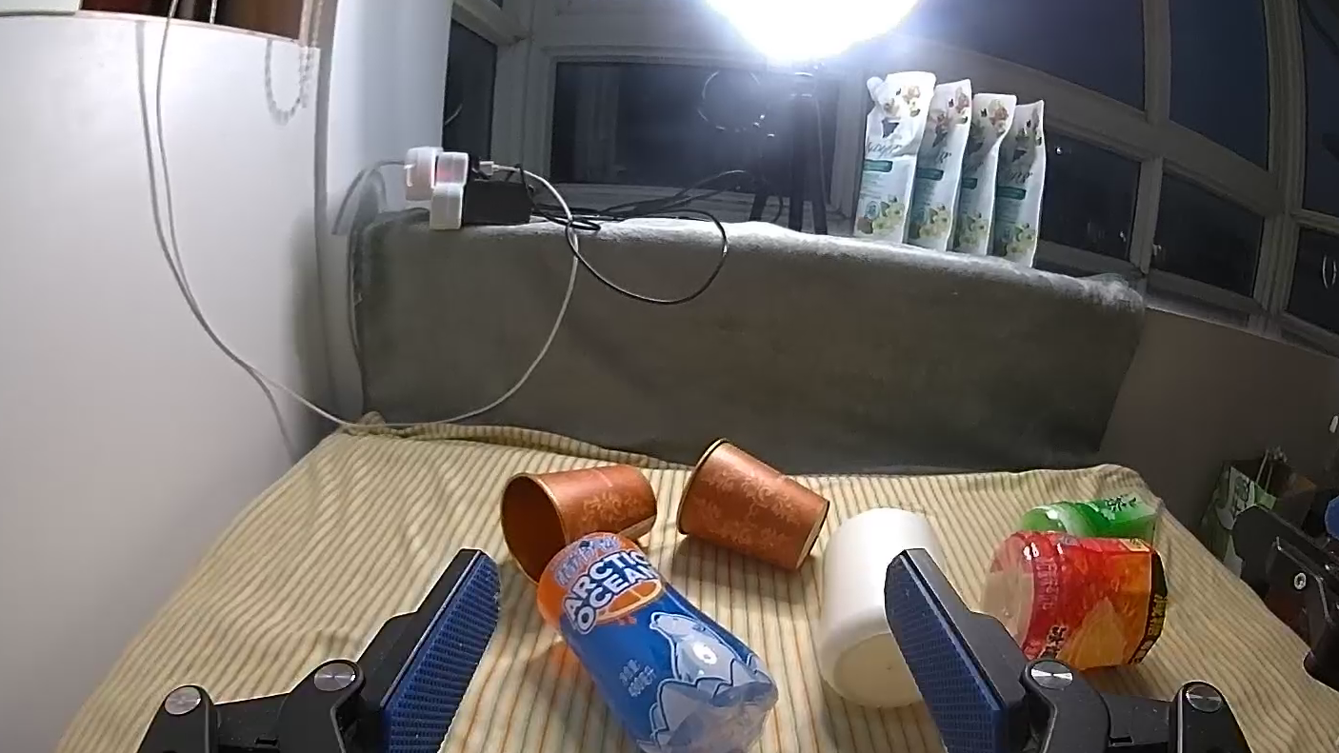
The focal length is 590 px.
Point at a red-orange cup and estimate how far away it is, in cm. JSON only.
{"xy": [738, 503], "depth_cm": 36.8}
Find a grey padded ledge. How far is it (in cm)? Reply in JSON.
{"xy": [823, 352], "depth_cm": 53.9}
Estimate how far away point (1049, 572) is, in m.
0.255
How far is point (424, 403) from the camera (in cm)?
54.9
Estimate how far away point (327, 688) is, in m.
0.067
